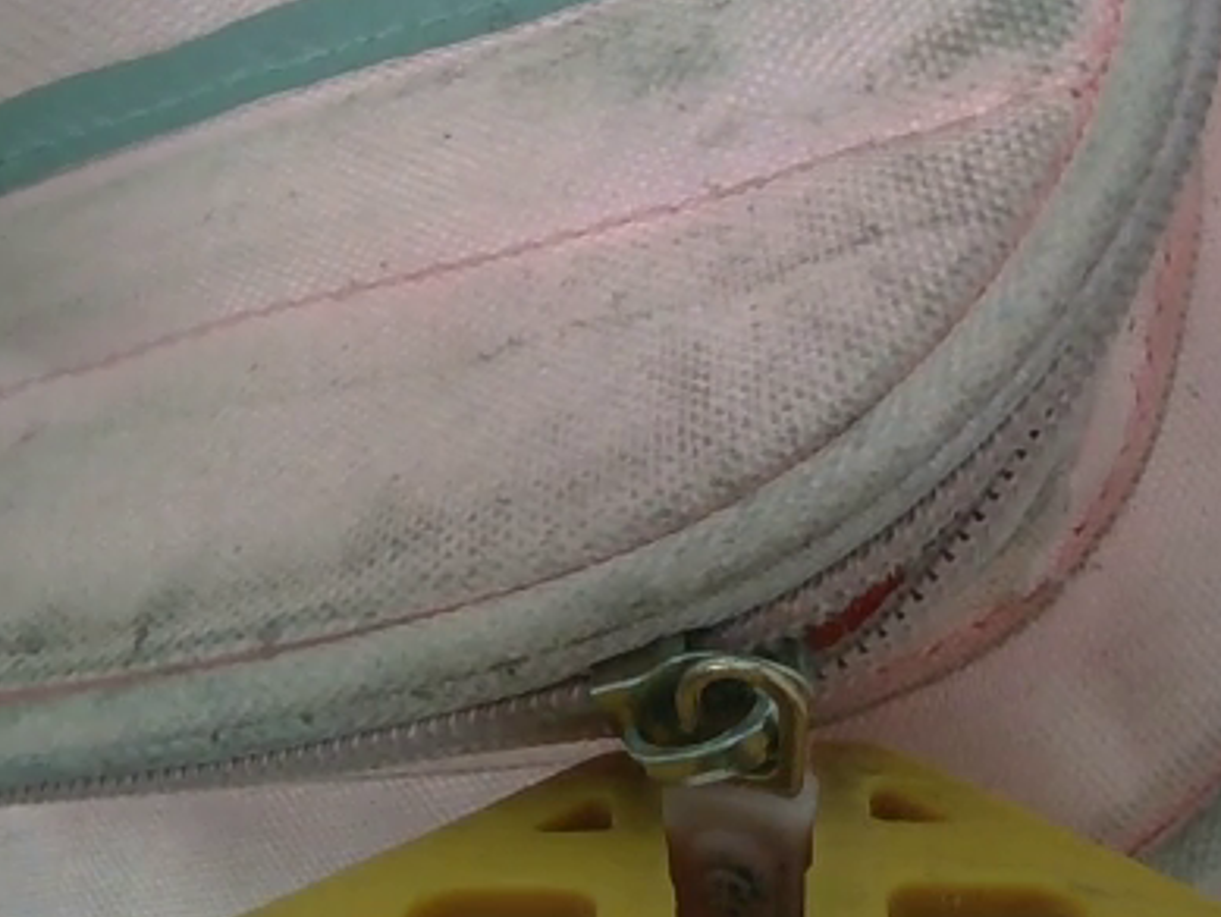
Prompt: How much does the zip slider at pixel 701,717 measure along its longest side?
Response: 0.014 meters

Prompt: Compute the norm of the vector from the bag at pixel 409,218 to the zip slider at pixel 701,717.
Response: 0.048 meters

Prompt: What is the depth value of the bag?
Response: 0.102 meters

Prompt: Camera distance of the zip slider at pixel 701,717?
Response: 0.081 meters

